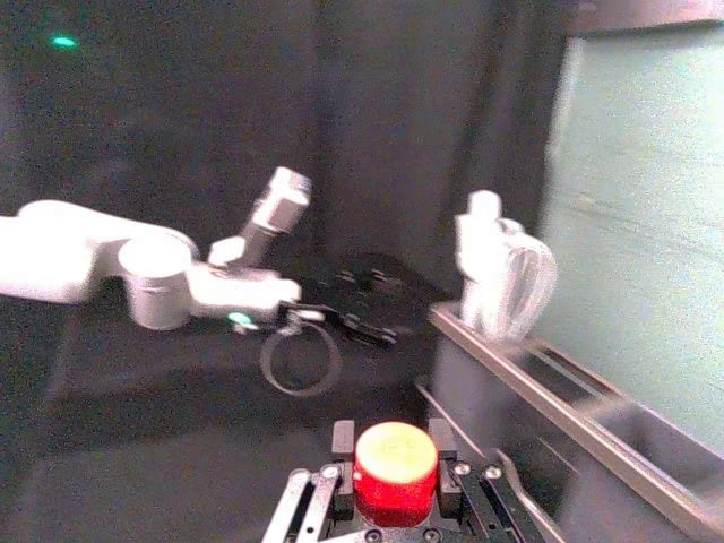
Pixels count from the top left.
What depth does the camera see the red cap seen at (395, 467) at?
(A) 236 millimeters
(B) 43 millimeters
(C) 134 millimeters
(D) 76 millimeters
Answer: C
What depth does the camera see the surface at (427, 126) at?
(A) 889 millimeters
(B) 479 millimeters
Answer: A
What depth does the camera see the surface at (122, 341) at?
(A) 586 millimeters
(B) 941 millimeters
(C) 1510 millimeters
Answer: A
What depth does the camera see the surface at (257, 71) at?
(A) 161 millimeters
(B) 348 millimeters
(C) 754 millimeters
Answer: C
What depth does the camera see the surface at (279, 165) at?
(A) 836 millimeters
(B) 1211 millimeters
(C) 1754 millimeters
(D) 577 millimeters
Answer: A
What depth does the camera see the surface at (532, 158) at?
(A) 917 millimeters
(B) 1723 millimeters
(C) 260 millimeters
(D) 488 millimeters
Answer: A
